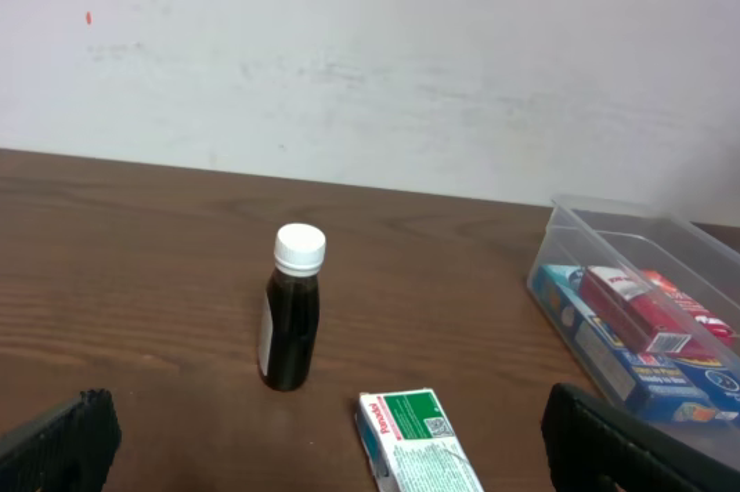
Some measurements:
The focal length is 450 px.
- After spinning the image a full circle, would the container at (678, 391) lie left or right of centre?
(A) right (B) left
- A
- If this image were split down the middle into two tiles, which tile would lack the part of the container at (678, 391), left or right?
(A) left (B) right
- A
